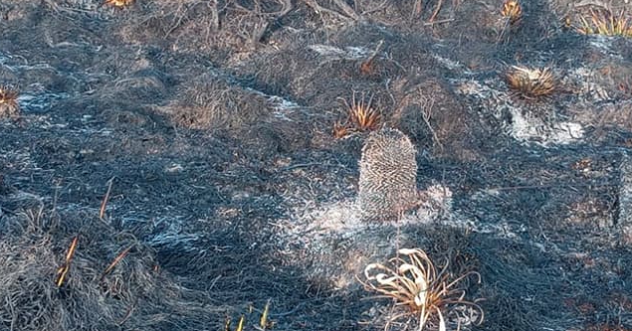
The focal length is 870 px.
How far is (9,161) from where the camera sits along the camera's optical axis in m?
5.75

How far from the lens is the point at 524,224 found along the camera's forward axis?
210 inches

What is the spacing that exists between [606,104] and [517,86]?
0.77 metres

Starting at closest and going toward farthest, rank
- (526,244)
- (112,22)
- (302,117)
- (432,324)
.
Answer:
(432,324) < (526,244) < (302,117) < (112,22)

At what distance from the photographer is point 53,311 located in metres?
4.17

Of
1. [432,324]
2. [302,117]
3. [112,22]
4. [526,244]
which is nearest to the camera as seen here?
[432,324]

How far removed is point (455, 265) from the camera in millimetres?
4529

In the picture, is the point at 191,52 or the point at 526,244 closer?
the point at 526,244

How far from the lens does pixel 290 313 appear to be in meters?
4.45

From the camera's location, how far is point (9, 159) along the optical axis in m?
5.78

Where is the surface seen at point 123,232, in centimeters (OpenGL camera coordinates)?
(-98, -34, -464)

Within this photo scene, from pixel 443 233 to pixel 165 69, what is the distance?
10.7 feet

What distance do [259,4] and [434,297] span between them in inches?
176

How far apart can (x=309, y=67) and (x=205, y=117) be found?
3.57 ft

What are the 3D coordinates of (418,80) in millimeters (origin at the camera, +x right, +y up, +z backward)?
(785, 655, -6614)

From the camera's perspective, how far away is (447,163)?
19.5 feet

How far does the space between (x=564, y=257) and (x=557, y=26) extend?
4.03 m

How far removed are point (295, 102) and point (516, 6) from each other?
2.89 meters

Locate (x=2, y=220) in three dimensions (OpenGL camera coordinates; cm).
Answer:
(-154, -27, -453)

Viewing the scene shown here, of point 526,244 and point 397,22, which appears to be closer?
point 526,244

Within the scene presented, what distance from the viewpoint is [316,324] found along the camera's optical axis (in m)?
4.37

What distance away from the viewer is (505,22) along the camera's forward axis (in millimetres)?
8084

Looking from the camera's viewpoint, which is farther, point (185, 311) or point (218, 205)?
point (218, 205)
